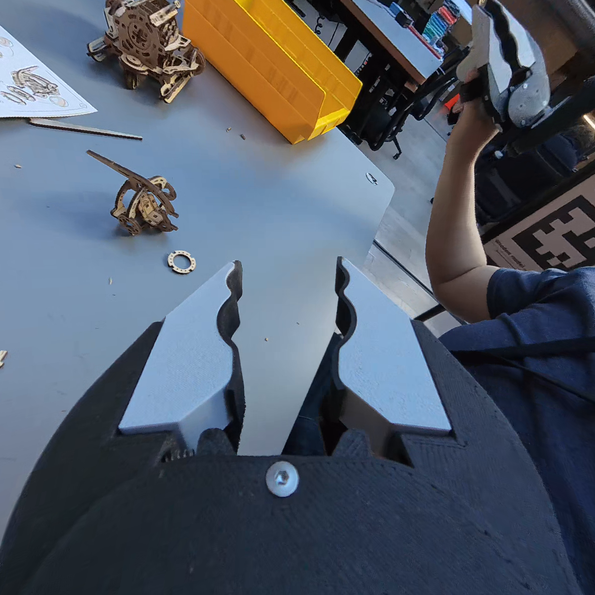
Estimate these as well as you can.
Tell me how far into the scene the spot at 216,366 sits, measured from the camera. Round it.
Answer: 3 inches
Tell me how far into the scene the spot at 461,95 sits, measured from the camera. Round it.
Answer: 15 inches
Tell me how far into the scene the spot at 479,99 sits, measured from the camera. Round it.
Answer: 15 inches
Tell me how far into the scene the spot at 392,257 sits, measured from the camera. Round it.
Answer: 80 inches
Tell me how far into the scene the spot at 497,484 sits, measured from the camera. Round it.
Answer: 2 inches
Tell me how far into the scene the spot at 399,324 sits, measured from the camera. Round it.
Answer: 4 inches
